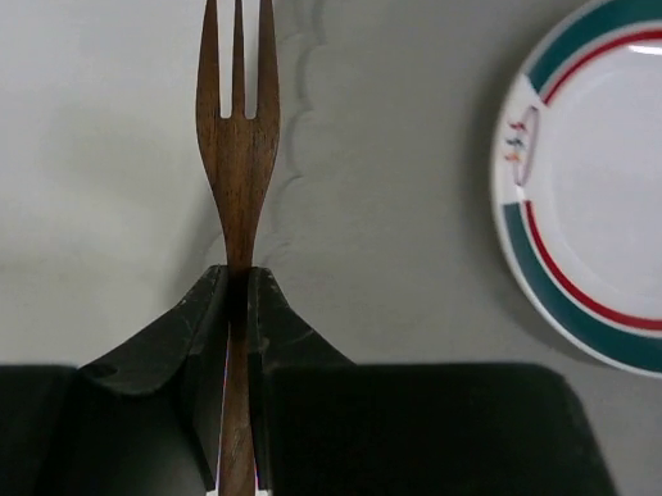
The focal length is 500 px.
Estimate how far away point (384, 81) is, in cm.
25.3
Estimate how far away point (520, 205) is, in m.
0.252
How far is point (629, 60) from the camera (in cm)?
25.8
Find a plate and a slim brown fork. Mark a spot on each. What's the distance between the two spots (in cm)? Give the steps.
Plate: pixel (585, 133), depth ≈ 26.0 cm
Slim brown fork: pixel (236, 144), depth ≈ 14.1 cm
Gap across the image ≈ 17.7 cm
Depth gap = 26.0 - 14.1 = 11.9 cm
Distance = √(gap across the image² + depth gap²) = √(17.7² + 11.9²) = 21.3 cm
